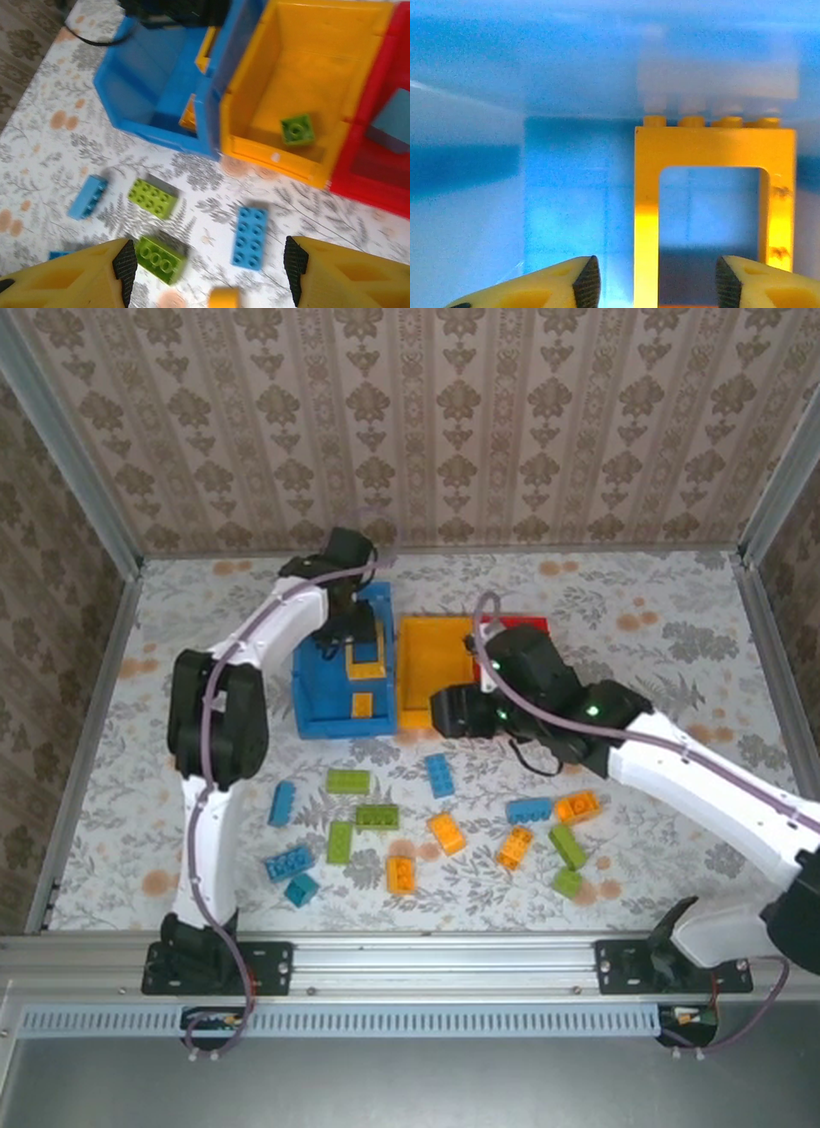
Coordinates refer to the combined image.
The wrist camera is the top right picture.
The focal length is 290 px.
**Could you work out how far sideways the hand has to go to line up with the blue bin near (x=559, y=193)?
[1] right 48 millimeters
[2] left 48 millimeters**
2

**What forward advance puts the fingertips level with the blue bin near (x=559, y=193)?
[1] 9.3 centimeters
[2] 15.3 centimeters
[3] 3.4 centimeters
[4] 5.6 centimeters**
4

